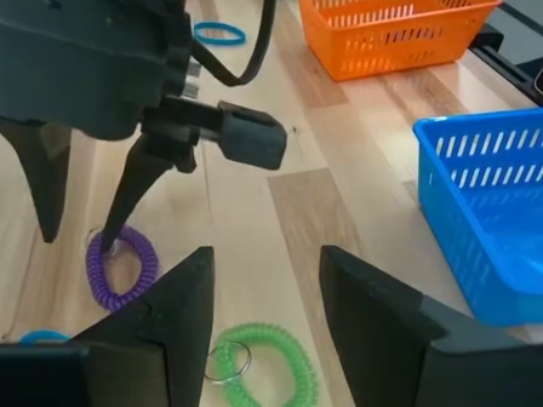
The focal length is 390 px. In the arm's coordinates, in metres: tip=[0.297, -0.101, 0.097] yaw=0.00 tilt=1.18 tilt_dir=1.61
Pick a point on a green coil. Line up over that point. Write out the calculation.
Green coil: pixel (262, 357)
Spot straight below the gripper: (279, 401)
Gap right in the picture: about -0.007 m
Gap up in the picture: about 0.020 m
Picture right, in the arm's axes = (cos(yaw), sin(yaw)) = (cos(0.00), sin(0.00)) = (1.000, 0.000)
Picture up, in the arm's axes = (-sin(yaw), cos(yaw)) = (0.000, 1.000)
Move = gap right * picture right + gap up * picture up = -0.007 * (1.000, 0.000) + 0.020 * (0.000, 1.000) = (-0.007, 0.020) m
Goal = tip + move = (0.297, -0.101) + (-0.007, 0.020) = (0.290, -0.081) m
Distance to move = sqrt((-0.007)^2 + 0.020^2) = 0.021 m
Lined up to begin with (within 0.02 m)? 0.021 >= 0.02, so no
